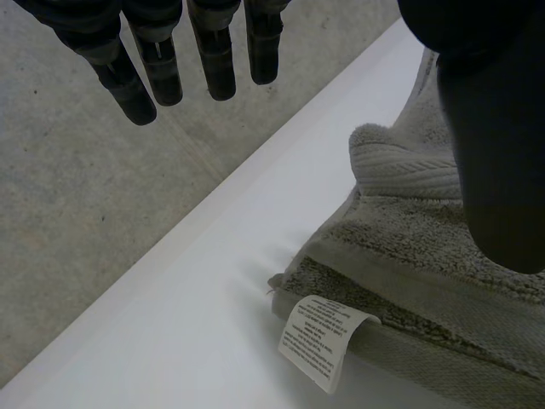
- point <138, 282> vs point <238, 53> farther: Point <238, 53>.
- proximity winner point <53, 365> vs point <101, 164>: Point <53, 365>.
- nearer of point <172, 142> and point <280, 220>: Point <280, 220>.
